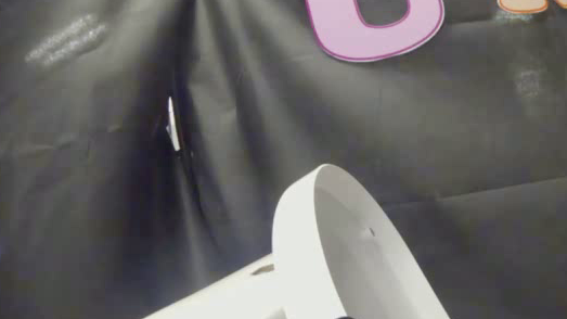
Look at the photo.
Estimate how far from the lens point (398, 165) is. Point (398, 165) sits about 25.1 in away.
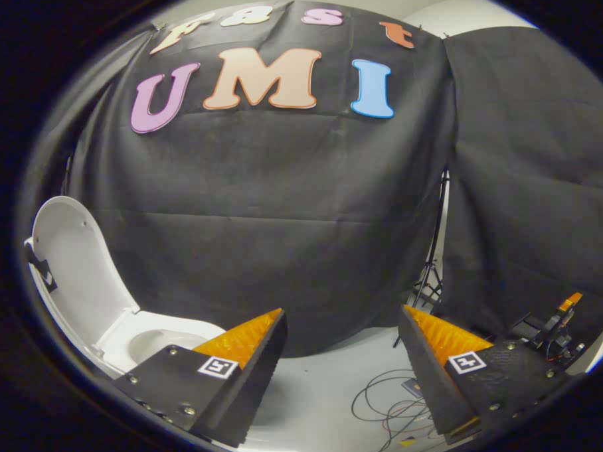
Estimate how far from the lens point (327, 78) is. Point (327, 78) sits about 23.2 in away.
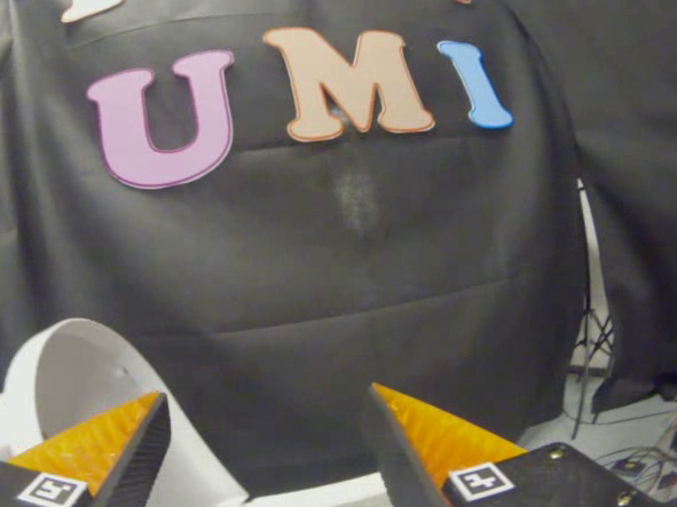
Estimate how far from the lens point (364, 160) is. Point (364, 160) sits about 30.1 in away.
